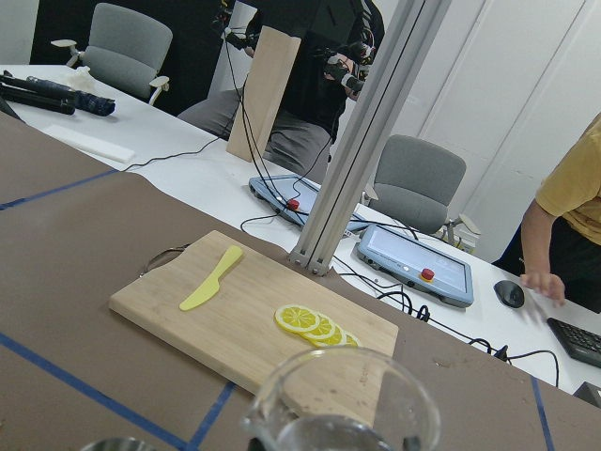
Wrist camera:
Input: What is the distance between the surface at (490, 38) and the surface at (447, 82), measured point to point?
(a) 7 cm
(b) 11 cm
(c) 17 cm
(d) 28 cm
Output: (d)
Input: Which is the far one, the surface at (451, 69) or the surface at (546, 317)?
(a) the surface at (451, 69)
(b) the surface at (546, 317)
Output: (a)
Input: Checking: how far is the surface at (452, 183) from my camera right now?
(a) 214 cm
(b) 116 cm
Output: (a)
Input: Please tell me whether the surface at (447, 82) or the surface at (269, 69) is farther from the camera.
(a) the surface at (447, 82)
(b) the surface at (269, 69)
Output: (a)
